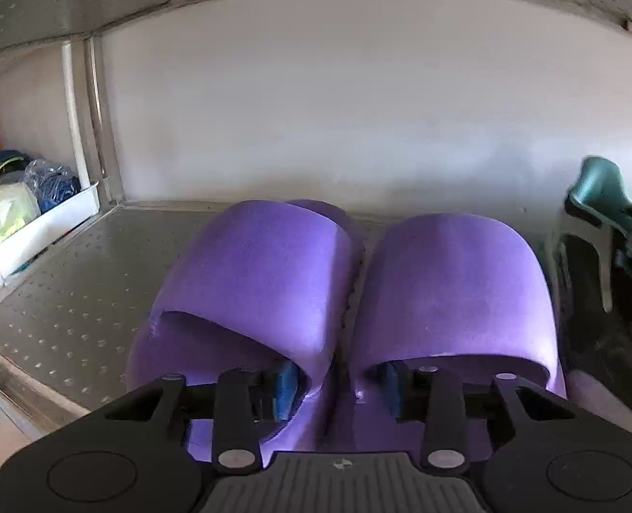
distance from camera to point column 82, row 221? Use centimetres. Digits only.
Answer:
39.8
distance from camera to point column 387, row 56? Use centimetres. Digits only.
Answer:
29.8
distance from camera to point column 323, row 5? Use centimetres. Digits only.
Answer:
28.3
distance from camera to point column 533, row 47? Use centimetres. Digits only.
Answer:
25.1
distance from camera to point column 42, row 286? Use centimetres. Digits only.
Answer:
28.5
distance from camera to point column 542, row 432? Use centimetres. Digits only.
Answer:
5.3
